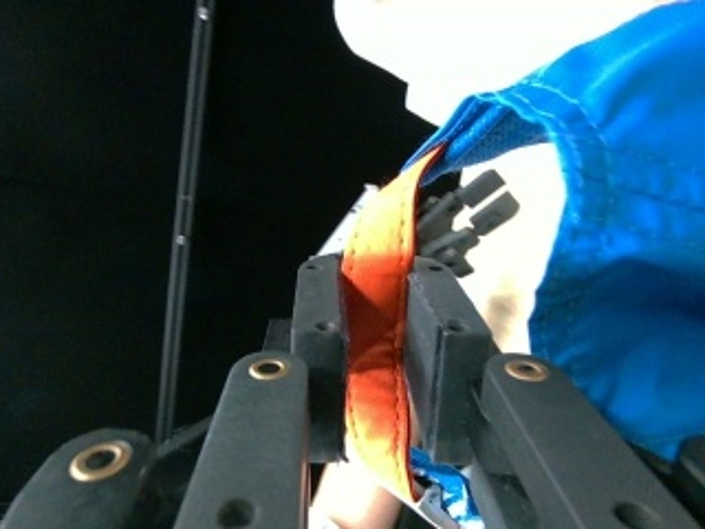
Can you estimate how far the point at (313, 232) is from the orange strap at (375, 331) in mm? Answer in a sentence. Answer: I'd say 1202 mm.
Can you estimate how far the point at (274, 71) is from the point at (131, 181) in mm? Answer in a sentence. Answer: I'd say 450 mm.
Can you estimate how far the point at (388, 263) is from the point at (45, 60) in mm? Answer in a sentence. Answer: I'd say 1262 mm.
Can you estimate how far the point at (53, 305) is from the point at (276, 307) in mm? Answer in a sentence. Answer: I'd say 568 mm.
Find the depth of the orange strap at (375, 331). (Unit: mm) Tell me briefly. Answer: About 122 mm.
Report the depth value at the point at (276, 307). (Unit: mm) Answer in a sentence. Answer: That's 1330 mm.
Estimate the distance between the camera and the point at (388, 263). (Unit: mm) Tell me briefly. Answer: Roughly 124 mm from the viewpoint.
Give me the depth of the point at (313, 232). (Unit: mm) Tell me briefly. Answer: Estimated at 1314 mm.
